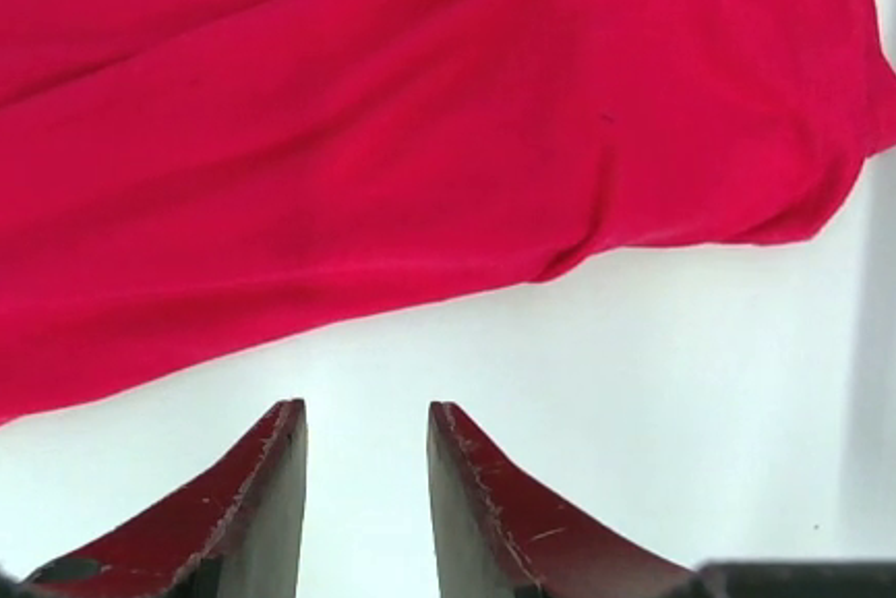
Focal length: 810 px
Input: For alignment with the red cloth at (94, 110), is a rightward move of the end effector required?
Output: no
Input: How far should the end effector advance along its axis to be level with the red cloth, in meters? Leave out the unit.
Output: 0.130
